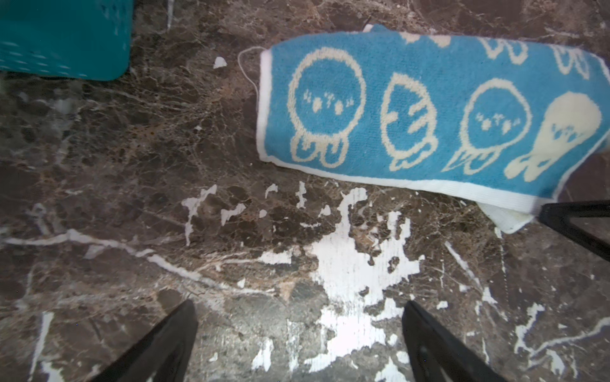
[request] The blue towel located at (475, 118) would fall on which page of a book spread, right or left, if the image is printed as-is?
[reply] Right
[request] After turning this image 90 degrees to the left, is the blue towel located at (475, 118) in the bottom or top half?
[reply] Top
